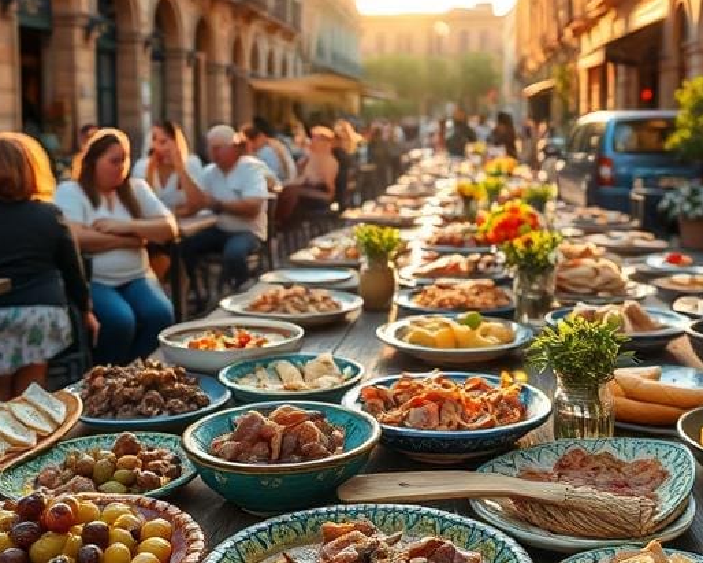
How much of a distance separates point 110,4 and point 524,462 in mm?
18129

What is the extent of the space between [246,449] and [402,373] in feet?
3.47

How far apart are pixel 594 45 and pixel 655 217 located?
15.7 m

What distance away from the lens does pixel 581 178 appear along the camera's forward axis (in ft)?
44.3

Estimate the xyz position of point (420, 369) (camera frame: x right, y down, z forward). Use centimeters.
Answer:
(23, 28, 318)

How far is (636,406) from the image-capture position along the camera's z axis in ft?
8.25

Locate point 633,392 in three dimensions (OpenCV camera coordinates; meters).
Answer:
(0.75, 0.29, 2.56)

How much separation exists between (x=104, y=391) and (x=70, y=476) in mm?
557

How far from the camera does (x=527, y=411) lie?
2452 mm

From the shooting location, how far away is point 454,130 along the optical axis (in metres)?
27.0

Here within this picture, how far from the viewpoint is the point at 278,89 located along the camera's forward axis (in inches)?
917

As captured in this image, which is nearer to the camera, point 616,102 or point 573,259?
point 573,259

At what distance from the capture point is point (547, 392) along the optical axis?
2909 millimetres

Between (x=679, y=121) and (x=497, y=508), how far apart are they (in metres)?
11.5

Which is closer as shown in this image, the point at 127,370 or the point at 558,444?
the point at 558,444

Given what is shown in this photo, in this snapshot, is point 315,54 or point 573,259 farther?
point 315,54

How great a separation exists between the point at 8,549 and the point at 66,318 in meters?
2.98

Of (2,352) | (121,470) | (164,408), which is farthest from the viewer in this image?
(2,352)

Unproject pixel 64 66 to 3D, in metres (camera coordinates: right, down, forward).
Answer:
(-4.56, -3.44, 15.64)

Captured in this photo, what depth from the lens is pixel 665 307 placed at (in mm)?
4026

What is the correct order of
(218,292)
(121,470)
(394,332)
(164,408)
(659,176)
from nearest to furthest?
1. (121,470)
2. (164,408)
3. (394,332)
4. (218,292)
5. (659,176)

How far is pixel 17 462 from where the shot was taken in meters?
2.24

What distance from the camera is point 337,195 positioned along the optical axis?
42.2ft
